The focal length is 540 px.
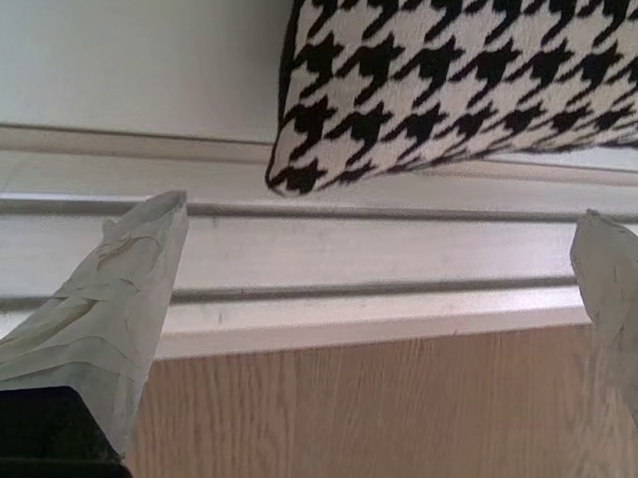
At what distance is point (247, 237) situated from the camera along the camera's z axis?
0.248m

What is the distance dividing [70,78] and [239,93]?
0.212ft

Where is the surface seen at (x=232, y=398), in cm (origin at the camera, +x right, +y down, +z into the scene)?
(-5.4, 9.9, 33.4)

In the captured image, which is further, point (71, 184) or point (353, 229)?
point (353, 229)

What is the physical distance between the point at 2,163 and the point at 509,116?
0.190 metres

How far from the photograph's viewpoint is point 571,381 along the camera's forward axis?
447mm

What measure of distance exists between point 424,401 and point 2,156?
0.309m

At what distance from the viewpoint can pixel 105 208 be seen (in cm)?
22.3

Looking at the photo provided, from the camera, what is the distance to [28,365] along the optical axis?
83 mm

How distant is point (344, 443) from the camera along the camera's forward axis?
37.1 cm

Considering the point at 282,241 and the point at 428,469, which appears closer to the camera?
the point at 282,241

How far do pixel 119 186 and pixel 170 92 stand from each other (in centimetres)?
4.4

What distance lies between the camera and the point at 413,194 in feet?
0.909

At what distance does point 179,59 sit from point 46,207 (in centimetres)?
7.9

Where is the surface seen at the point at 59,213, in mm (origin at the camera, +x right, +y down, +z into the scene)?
(-104, -10, 217)

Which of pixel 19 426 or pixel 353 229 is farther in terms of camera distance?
pixel 353 229

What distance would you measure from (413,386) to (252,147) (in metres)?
0.227

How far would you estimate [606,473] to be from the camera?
486 mm

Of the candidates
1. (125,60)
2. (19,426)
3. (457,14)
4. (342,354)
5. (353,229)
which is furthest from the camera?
(342,354)

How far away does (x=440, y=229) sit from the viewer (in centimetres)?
28.7

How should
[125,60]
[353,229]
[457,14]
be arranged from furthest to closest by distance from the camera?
[353,229], [125,60], [457,14]

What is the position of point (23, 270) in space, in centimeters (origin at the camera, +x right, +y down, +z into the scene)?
(-11.7, 1.3, 21.6)

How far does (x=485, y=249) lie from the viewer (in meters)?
0.300
